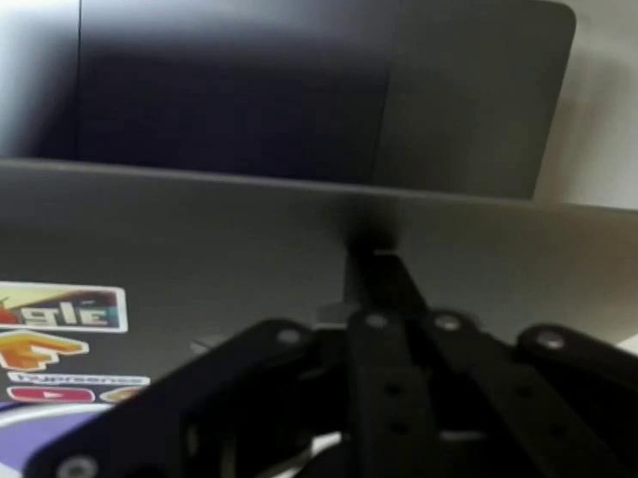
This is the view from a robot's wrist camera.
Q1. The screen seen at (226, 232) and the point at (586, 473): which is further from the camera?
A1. The screen seen at (226, 232).

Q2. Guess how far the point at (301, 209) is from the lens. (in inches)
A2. About 5.9 inches.

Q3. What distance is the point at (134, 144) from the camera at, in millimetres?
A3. About 273 millimetres.

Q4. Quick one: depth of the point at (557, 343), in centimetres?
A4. About 12.4 centimetres.

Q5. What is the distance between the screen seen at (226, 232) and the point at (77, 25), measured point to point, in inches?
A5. About 6.0 inches.

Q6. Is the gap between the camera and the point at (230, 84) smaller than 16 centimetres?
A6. No.

